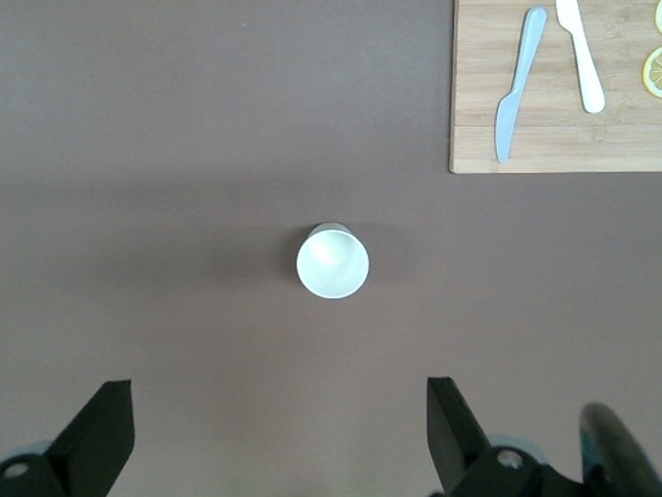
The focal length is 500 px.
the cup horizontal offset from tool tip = right by 3.8 cm
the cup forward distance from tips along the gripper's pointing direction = 39.6 cm
